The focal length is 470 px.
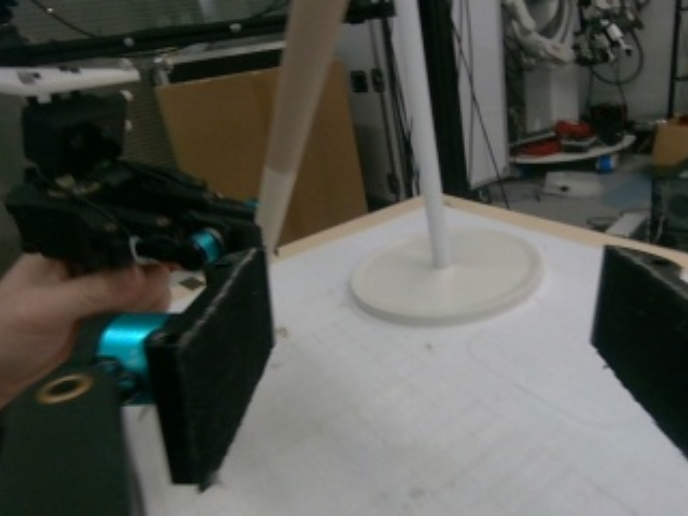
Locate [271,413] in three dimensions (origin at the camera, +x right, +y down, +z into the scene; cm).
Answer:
(-5.5, 12.0, 36.5)

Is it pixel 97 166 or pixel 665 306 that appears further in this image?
pixel 97 166

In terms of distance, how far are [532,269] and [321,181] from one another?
5.421 feet

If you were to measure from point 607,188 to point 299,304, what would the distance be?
8.151 ft

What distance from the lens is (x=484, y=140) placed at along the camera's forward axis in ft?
7.86

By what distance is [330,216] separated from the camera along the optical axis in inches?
83.51

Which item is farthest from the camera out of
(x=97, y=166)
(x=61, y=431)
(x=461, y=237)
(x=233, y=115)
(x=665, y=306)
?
(x=233, y=115)

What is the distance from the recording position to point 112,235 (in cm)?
22.3

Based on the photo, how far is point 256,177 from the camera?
1895mm

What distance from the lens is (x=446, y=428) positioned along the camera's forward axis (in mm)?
310

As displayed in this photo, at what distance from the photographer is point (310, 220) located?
2.07 metres

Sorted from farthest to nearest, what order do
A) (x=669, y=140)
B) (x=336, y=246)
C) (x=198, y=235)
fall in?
(x=669, y=140)
(x=336, y=246)
(x=198, y=235)

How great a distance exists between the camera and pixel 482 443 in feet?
0.96

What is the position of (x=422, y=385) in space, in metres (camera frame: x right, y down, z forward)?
(0.061, 0.098, 0.355)

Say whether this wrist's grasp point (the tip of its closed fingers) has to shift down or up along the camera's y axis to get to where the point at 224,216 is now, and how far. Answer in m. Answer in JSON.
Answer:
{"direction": "up", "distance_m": 0.028}

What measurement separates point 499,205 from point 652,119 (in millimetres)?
1346

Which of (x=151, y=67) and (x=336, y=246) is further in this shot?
(x=151, y=67)

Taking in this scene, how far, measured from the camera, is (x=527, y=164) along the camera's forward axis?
2844 mm

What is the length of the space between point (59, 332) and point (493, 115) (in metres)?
2.49

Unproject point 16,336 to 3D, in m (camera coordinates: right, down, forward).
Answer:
(-0.165, 0.040, 0.250)

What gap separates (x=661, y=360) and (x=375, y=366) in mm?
324

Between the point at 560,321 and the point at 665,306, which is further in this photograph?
the point at 560,321

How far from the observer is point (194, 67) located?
1865 mm

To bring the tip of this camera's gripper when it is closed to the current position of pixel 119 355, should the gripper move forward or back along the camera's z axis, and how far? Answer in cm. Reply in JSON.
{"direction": "back", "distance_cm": 3.9}

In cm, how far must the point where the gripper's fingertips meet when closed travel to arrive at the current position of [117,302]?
18.9

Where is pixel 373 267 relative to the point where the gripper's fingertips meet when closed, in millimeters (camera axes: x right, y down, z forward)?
(16, 5, 430)

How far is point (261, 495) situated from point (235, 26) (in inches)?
45.02
